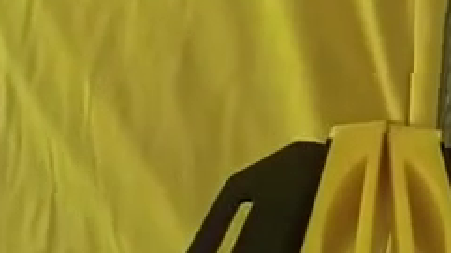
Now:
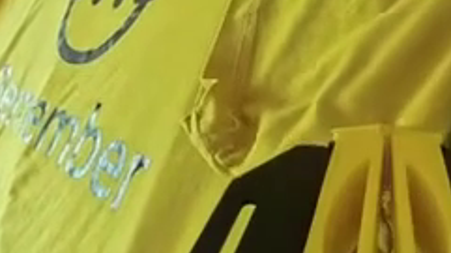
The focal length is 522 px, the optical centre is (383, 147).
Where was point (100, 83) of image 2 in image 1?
out of view
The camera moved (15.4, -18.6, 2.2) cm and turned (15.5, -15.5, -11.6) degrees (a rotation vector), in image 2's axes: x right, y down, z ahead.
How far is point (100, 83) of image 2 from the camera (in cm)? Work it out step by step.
Match in image 1: out of view, so can't triangulate
Depth by eye ~ 38.7 cm
